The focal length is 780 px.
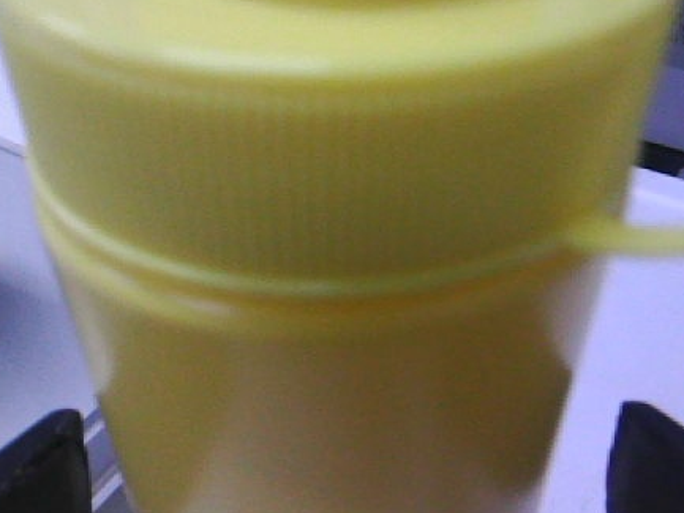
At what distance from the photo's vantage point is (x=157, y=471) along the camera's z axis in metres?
0.08

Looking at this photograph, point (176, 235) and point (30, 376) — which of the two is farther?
point (30, 376)

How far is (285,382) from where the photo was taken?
0.07 metres

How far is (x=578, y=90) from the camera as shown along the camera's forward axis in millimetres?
67

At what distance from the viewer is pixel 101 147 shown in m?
0.06

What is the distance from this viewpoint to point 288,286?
6.3 cm

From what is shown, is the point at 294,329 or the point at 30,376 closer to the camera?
the point at 294,329

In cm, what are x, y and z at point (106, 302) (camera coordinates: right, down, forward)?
(-2.1, 0.4, 6.9)

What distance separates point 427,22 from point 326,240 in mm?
21

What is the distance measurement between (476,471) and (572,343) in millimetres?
19

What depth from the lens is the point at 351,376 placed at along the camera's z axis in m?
0.07

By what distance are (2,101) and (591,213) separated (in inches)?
13.76

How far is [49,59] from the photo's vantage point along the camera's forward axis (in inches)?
2.43

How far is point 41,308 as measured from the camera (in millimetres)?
217

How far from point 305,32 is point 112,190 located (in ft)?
0.07

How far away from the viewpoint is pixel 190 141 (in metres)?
0.06

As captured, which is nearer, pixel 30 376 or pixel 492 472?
pixel 492 472

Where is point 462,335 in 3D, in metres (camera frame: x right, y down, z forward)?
(0.011, 0.007, 0.070)

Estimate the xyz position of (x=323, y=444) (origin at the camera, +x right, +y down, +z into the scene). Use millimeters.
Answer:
(-2, 17, 70)

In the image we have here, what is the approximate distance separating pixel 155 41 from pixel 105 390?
0.125 ft

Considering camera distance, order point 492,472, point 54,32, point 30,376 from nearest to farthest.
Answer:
1. point 54,32
2. point 492,472
3. point 30,376

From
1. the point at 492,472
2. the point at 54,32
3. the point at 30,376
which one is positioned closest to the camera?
the point at 54,32

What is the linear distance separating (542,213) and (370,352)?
0.070ft
